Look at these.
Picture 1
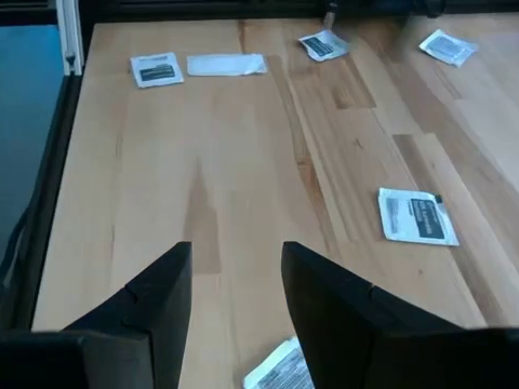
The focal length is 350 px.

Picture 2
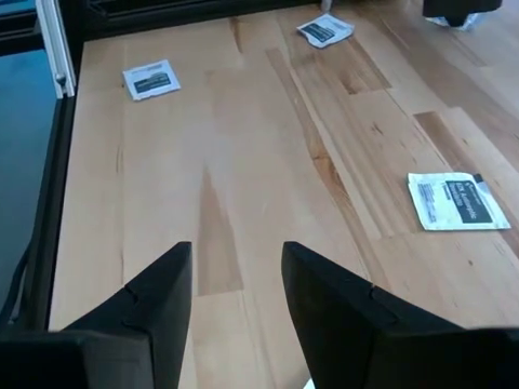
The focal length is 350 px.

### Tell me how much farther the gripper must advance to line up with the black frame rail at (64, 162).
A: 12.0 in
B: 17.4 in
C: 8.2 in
C

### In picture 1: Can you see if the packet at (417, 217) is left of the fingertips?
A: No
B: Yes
A

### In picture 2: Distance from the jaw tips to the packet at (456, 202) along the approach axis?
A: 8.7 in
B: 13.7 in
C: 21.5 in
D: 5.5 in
D

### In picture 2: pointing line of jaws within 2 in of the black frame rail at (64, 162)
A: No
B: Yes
A

